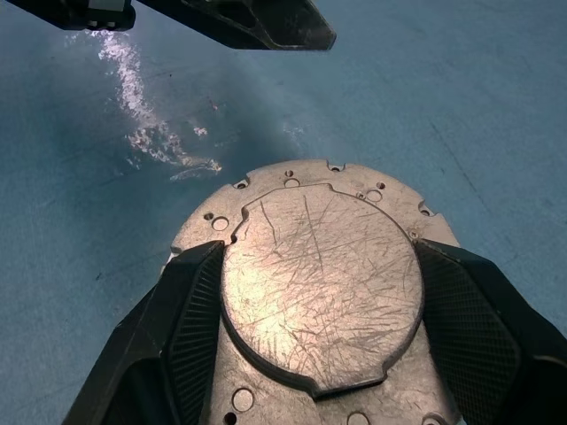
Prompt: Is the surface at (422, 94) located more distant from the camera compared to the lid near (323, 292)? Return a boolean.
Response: true

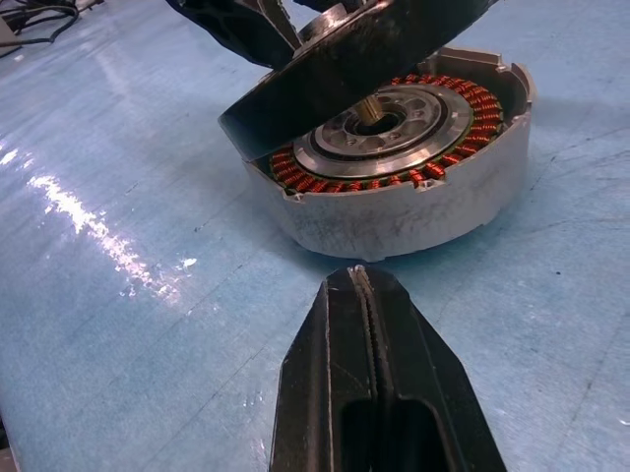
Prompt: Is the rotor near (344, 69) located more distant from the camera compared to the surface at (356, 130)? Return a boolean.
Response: false

